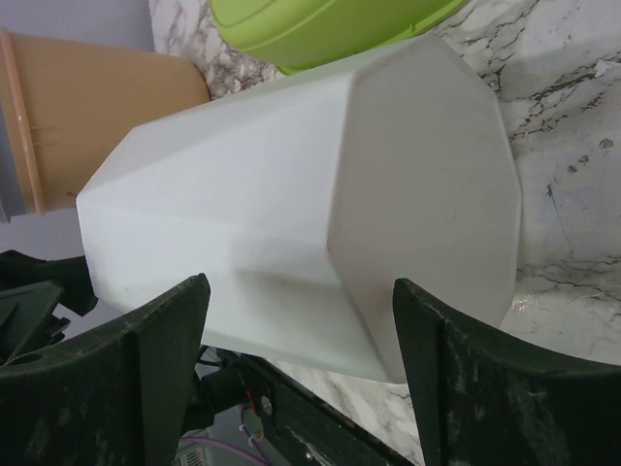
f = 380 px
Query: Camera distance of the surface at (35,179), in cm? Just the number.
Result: 43.5
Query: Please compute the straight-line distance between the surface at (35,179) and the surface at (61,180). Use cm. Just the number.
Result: 2.8
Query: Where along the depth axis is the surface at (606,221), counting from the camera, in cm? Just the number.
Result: 19.6
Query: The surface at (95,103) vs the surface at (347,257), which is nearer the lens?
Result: surface at (347,257)
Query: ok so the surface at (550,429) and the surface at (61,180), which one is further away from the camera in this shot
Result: surface at (61,180)
